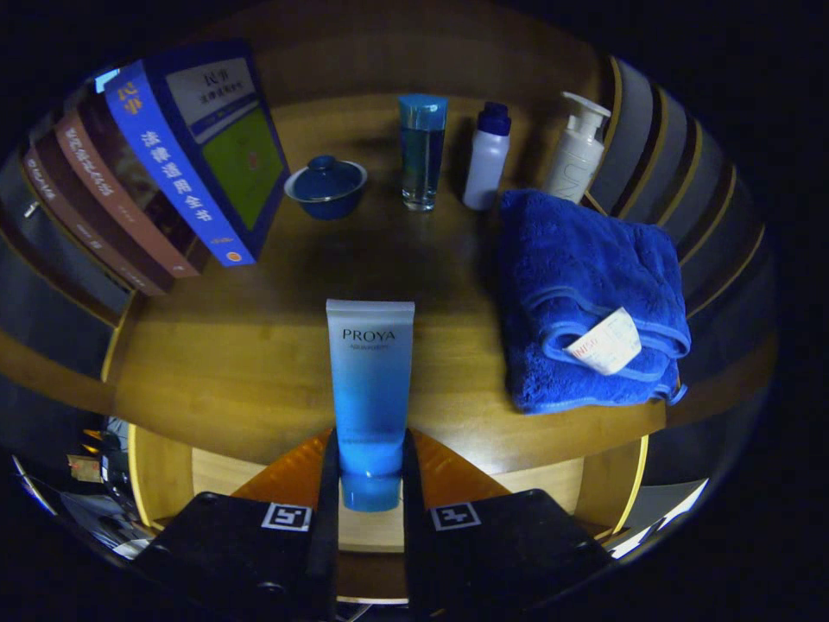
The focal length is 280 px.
**will need to grip the blue tube near (369, 325), how wide is it
In mm, please. No need to be exact. Spell it out.**
thirty-one millimetres

**Which of the blue towel near (587, 262) or the blue tube near (369, 325) is the shorter distance from the camera?**
the blue tube

**Work out how far the blue tube near (369, 325) is from the blue towel near (587, 262). In mm, please. No need to be exact. Spell it out.**
one hundred forty millimetres

